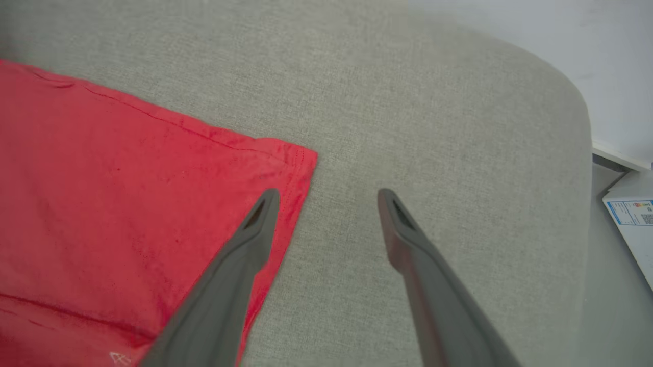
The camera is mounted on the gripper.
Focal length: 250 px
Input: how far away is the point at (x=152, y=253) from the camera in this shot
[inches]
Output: Around 7.0 in
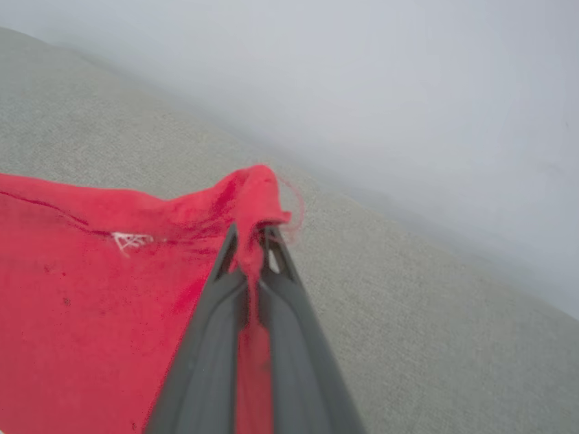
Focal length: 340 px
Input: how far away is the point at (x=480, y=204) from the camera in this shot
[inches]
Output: Around 19.5 in
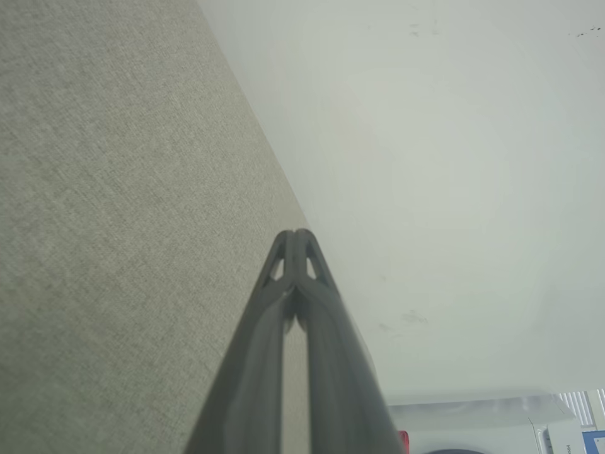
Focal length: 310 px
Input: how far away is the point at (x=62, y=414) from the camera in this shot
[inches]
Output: Around 5.2 in
